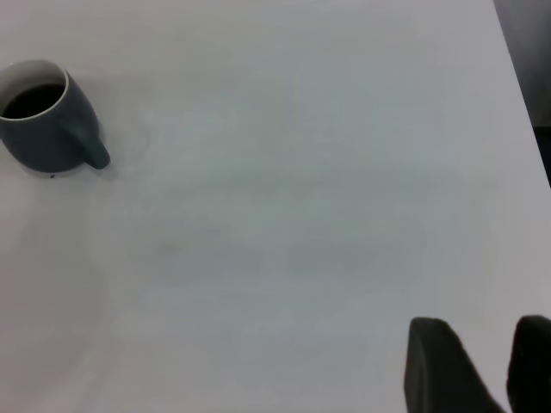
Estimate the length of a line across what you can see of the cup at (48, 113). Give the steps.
True size ≈ 11.2 cm
Edges: (40, 61), (59, 172)
Apparent size = √((59 − 40)² + (172 − 61)²) = 113 px
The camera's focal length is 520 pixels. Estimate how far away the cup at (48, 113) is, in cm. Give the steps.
Distance = focal length × true size / apparent size = 520 × 11.2 / 113 = 51.5 cm
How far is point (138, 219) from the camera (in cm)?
53.0
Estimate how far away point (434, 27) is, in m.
0.676
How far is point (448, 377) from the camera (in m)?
0.096
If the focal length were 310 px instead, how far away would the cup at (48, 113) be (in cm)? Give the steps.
Distance = focal length × true size / apparent size = 310 × 11.2 / 113 = 30.7 cm
